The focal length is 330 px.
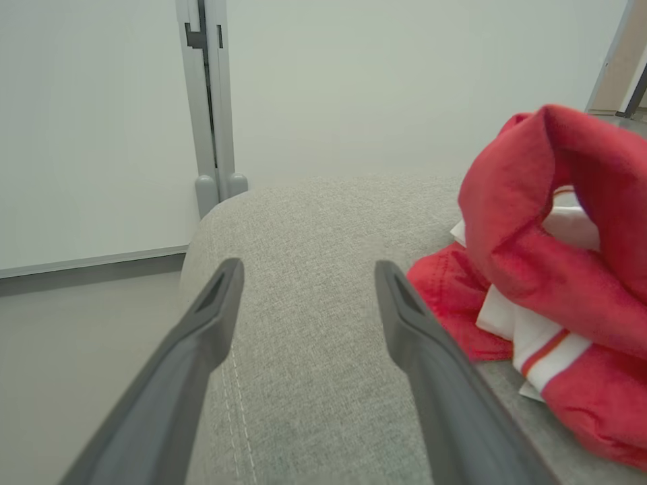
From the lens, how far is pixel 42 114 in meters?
0.50

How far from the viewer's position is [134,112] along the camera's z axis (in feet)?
1.82

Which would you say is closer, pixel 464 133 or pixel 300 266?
pixel 300 266

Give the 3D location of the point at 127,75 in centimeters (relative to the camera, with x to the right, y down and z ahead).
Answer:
(-32.9, -28.3, 52.3)

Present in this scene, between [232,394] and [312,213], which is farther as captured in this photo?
[312,213]

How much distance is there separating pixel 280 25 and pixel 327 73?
0.396 ft

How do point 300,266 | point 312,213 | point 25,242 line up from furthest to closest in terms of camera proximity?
point 25,242
point 312,213
point 300,266

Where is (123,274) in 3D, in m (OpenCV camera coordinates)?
(-0.462, 0.075, 0.725)

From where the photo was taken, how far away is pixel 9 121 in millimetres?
487

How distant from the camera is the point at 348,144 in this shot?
73.3 cm

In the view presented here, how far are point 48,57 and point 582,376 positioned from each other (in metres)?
0.71

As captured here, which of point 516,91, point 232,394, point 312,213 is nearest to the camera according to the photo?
point 232,394

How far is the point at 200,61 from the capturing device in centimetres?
55.5

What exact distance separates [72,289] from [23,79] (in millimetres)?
423

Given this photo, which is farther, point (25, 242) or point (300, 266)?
point (25, 242)

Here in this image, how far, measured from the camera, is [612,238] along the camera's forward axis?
0.12 meters

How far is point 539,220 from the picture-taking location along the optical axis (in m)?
0.13

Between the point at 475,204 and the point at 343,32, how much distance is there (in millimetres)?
612

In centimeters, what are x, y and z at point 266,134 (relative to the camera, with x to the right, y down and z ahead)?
(-11.5, -21.8, 65.8)

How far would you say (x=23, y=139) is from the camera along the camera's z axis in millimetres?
506

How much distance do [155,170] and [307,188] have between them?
1.398 ft

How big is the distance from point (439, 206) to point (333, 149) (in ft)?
1.57

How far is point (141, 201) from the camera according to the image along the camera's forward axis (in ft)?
2.08
